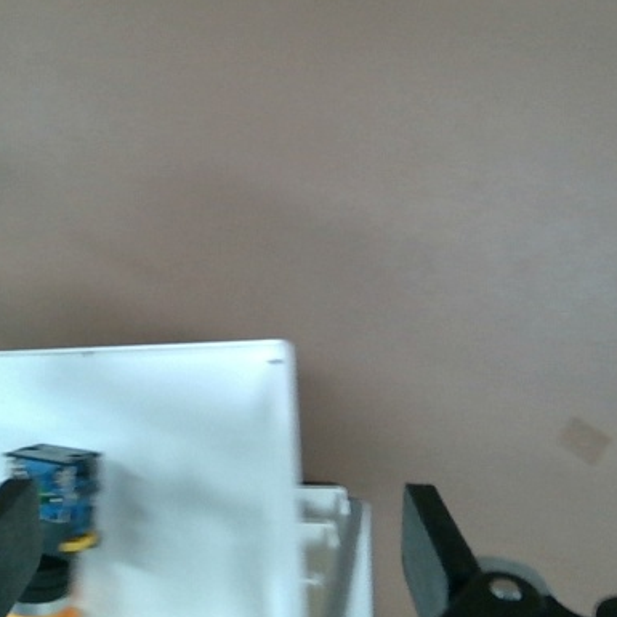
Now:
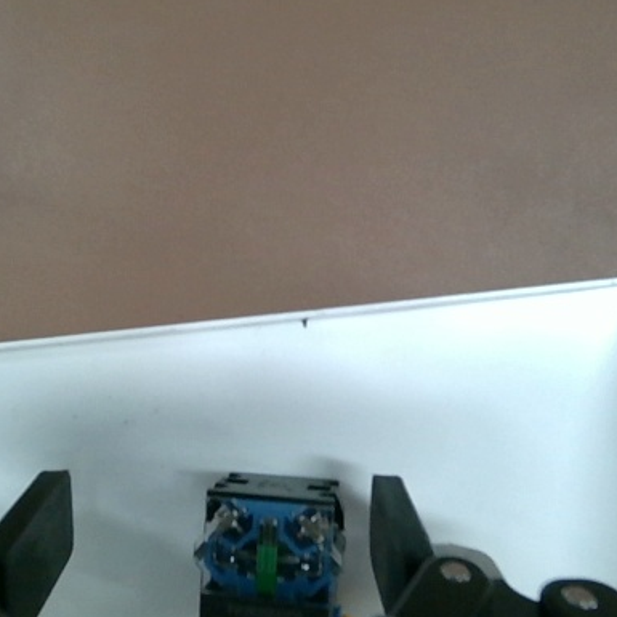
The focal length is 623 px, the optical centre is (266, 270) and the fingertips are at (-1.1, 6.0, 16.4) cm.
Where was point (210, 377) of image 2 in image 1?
[31, 385]
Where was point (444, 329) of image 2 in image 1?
[163, 365]
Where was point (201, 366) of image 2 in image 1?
[26, 378]
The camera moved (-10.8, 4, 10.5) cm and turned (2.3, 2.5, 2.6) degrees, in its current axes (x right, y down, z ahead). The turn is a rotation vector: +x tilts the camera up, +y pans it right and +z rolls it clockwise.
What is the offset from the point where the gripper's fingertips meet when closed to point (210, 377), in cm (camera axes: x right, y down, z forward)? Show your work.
In image 1: (31, 385)
Lens distortion: small
Without the rotation = (31, 385) rotated by (-2.3, -2.5, -2.6) degrees = (3, 425)
Shift in x = 3 - 210 = -207 px
Pixels from centre = 3 - 266 = -263 px
Depth = (focal length · move right - pixels from centre · move ahead) / shift = (623 · (-10.8) - (-263) · 10.5) / (-207) = (-6728.4 - (-2761.5)) / (-207) = -3966.9 / (-207) = 19.2 cm
Right of the camera = (x - centre x) · depth / focal length = (210 - 266) · 19.2 / 623 = -1.7 cm
Down from the camera = (y - centre y) · depth / focal length = (377 - 270) · 19.2 / 623 = 3.3 cm
From the fingertips = (right, down, depth) - fingertips = (-1.7, 3.3, 19.2) - (-1.1, 6.0, 16.4) = (-0.6, -2.7, 2.8) cm
Between the fingers? no
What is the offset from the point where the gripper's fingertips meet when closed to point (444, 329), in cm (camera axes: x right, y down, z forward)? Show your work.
In image 1: (163, 365)
Lens distortion: small
Without the rotation = (163, 365) rotated by (-2.3, -2.5, -2.6) degrees = (139, 397)
Shift in x = 139 - 444 = -305 px
Pixels from centre = 139 - 266 = -127 px
Depth = (focal length · move right - pixels from centre · move ahead) / shift = (623 · (-10.8) - (-127) · 10.5) / (-305) = (-6728.4 - (-1333.5)) / (-305) = -5394.9 / (-305) = 17.7 cm
Right of the camera = (x - centre x) · depth / focal length = (444 - 266) · 17.7 / 623 = 5.1 cm
Down from the camera = (y - centre y) · depth / focal length = (329 - 270) · 17.7 / 623 = 1.7 cm
From the fingertips = (right, down, depth) - fingertips = (5.1, 1.7, 17.7) - (-1.1, 6.0, 16.4) = (6.2, -4.3, 1.3) cm
Between the fingers? no
